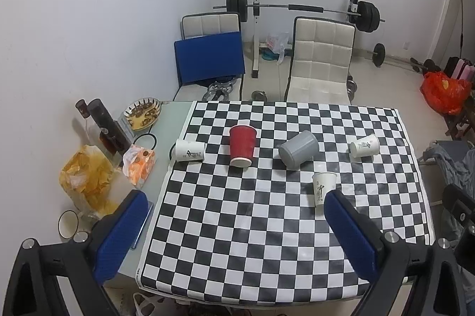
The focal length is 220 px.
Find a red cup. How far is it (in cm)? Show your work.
Location: (242, 135)
Edge pixels: (243, 125), (243, 167)
Size in the image = 167 − 125 = 42 px
Actual size ≈ 13.1 cm
Depth = focal length × actual size ÷ size in the image = 220 × 13.1 ÷ 42 = 68.6 cm
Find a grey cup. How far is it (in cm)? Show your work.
Location: (300, 148)
Edge pixels: (291, 138), (306, 160)
Size in the image = √((306 − 291)² + (160 − 138)²) = 27 px
Actual size ≈ 8.0 cm
Depth = focal length × actual size ÷ size in the image = 220 × 8.0 ÷ 27 = 65.2 cm
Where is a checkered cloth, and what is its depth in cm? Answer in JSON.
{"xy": [234, 234], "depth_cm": 53.2}
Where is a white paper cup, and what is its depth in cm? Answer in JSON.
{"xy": [367, 145], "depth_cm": 60.8}
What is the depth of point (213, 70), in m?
1.433
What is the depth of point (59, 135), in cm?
50.7
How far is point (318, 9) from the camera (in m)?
1.750
